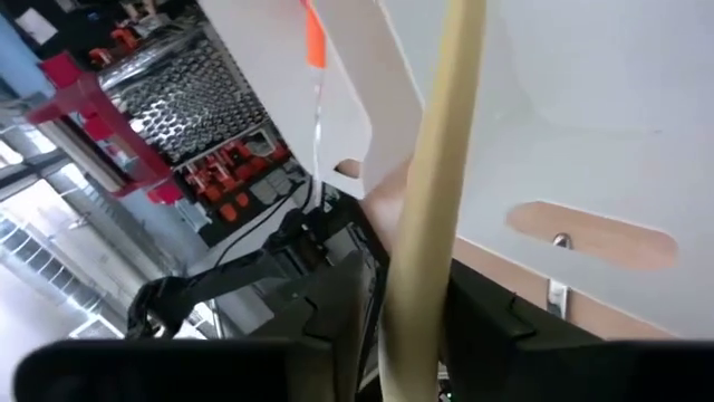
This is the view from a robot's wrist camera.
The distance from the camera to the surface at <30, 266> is 3229 mm.
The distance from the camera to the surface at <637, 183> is 132 mm.
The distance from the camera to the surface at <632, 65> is 143 mm.
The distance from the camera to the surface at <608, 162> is 146 mm.
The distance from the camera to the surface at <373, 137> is 224 mm.
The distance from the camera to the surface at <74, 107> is 325 mm.
